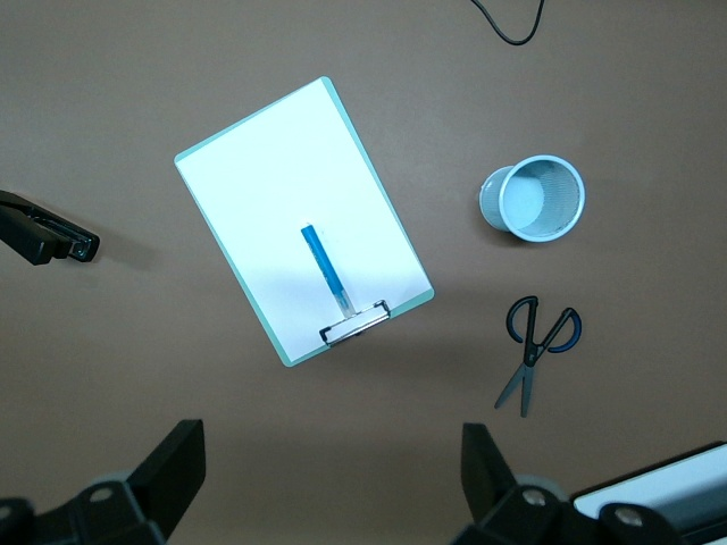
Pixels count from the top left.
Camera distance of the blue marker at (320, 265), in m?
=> 0.555 meters
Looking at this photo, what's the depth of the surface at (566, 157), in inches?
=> 21.3 inches
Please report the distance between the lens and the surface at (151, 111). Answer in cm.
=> 54.8 centimeters
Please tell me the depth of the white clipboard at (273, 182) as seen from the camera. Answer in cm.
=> 55.4 centimeters
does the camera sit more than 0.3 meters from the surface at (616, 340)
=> yes
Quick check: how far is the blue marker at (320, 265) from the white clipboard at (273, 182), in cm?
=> 12.1 centimeters
